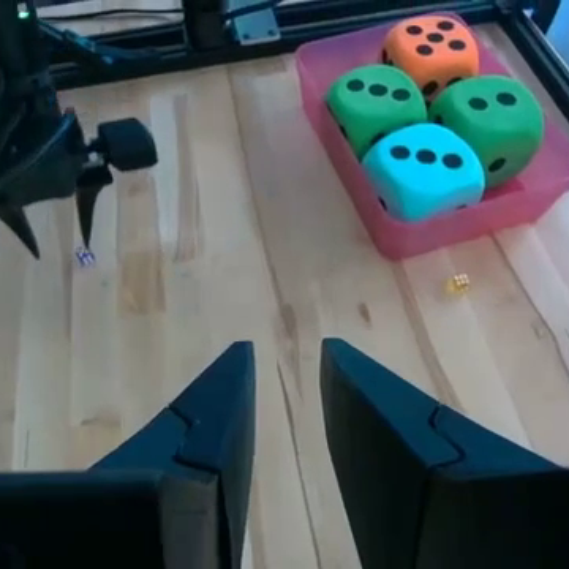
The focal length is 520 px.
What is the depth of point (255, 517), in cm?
37.4
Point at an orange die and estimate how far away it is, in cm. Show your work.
Pixel: (432, 49)
Edges: (401, 68), (469, 31)
Apparent size = √((469 - 401)² + (68 - 31)²) = 77 px
Real size ≈ 7.9 cm
Distance from the camera = focal length · real size / apparent size = 520 · 7.9 / 77 = 53.4 cm
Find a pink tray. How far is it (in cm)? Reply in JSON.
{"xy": [520, 199], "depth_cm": 43.8}
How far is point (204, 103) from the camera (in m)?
0.604
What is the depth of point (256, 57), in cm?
63.7
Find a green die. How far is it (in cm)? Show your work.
Pixel: (484, 108)
Edges: (461, 81), (527, 162)
Apparent size = √((527 - 461)² + (162 - 81)²) = 104 px
Real size ≈ 9.7 cm
Distance from the camera = focal length · real size / apparent size = 520 · 9.7 / 104 = 48.5 cm
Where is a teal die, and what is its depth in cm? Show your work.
Pixel: (421, 163)
Edges: (374, 185), (474, 154)
Apparent size = √((474 - 374)² + (185 - 154)²) = 105 px
Real size ≈ 8.5 cm
Distance from the camera = focal length · real size / apparent size = 520 · 8.5 / 105 = 42.1 cm
